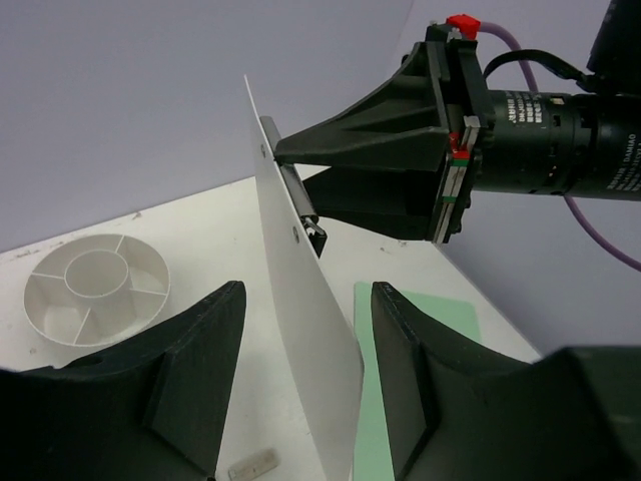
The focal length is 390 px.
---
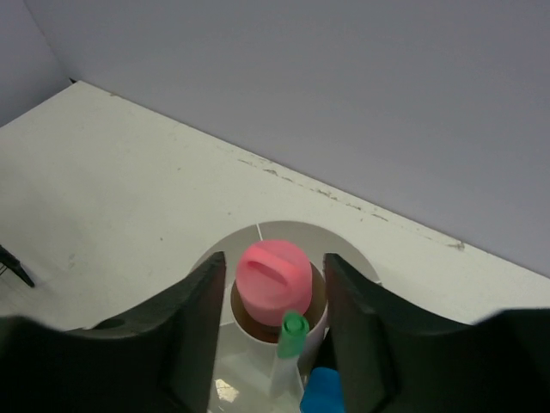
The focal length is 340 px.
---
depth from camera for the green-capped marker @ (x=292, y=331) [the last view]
around 15.7 centimetres
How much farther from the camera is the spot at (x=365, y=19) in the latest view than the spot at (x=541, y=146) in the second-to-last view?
6.7 centimetres
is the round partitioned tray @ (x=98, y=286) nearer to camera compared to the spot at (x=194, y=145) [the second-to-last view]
yes
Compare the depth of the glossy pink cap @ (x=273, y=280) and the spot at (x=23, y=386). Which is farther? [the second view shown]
the glossy pink cap @ (x=273, y=280)
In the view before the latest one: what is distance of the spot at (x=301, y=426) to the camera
around 48.6 centimetres
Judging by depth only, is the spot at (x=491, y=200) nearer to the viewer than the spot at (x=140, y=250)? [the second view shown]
yes
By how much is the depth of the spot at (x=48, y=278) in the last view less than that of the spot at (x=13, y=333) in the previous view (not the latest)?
11.3 centimetres
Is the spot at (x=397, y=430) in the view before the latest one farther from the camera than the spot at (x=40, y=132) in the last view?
no
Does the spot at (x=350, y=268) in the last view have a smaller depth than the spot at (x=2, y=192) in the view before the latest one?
yes
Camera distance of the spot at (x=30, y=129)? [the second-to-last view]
around 43.7 centimetres
